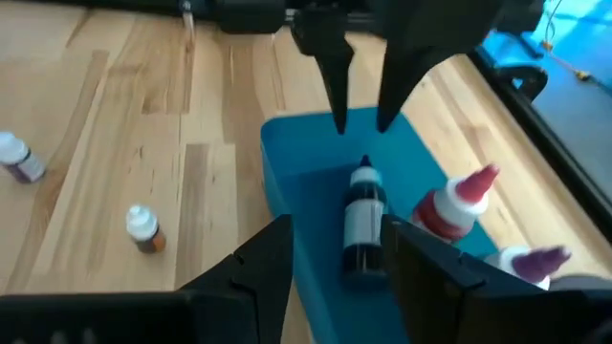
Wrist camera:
What's the fingertip-to-target distance if the target is the red-tipped bottle at pixel (457, 203) in centimetres? Digits only.
11.0

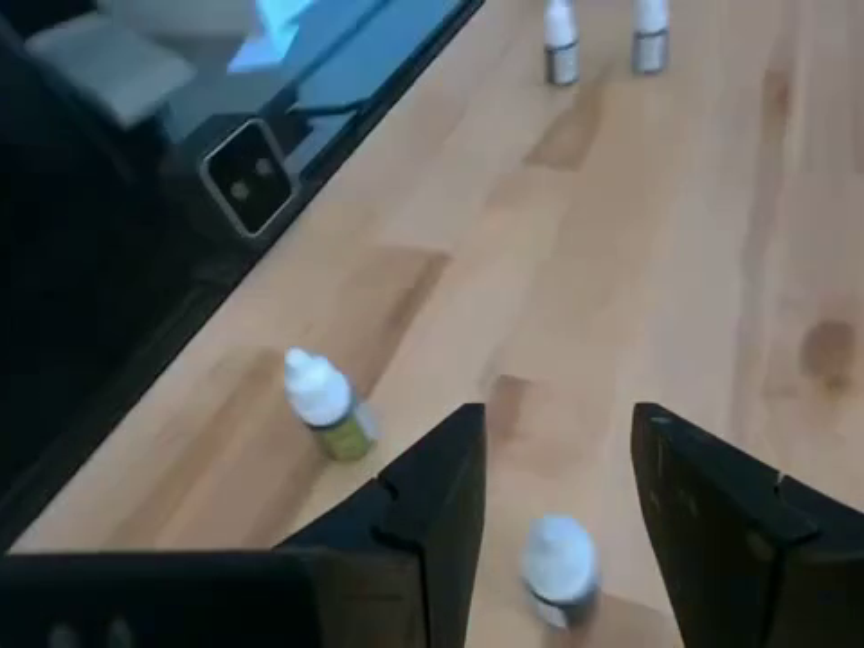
What's the fingertip-to-target distance if the target is the loose bottle in centimetres? Digits only.
4.5

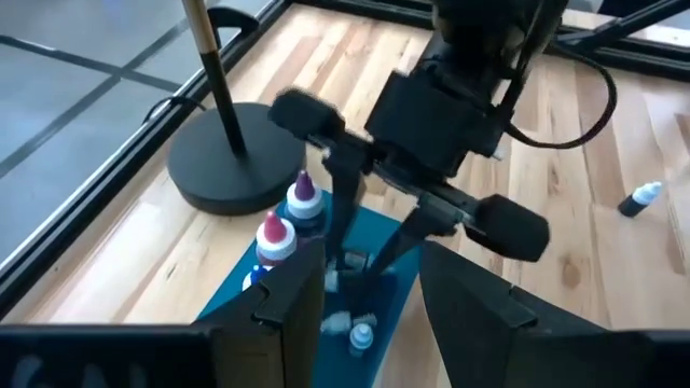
What's the fingertip-to-target distance if the target is the small pale bottle at pixel (353, 259) in centimetres? Digits only.
20.9

